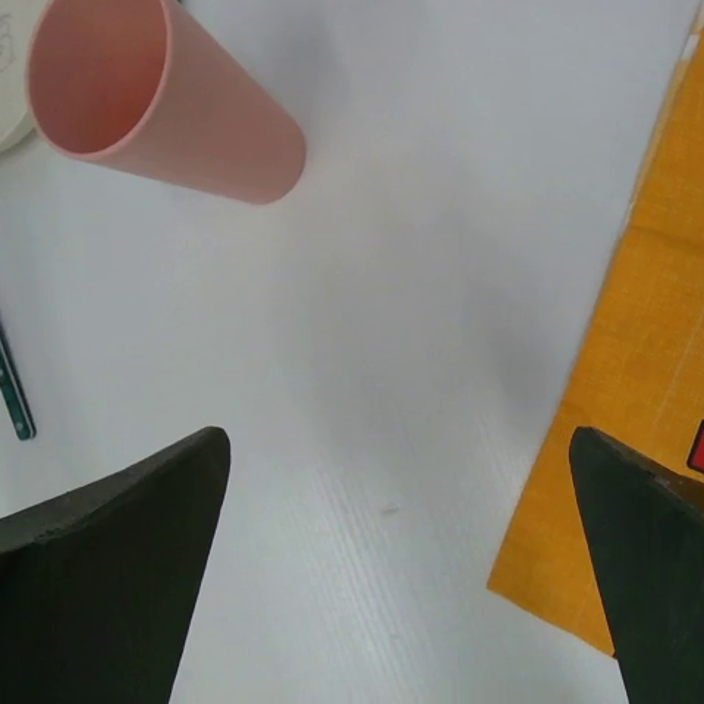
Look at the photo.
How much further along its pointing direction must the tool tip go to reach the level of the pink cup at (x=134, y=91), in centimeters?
22.2

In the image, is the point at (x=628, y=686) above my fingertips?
no

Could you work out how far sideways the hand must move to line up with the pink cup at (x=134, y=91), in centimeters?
left 14.3

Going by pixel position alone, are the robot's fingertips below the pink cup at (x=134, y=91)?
yes

